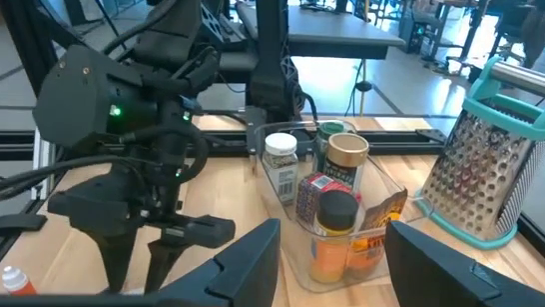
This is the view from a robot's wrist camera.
How far do the arm's fingertips sit from the teal-handled grater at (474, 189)? I need it in centimeters. Leave out the unit.
Answer: 42.4
where's the tiny bottle at (17, 284) from the tool tip, lateral vertical and depth
I need it in centimeters.
Answer: left 31.0, then down 16.4, then forward 17.3
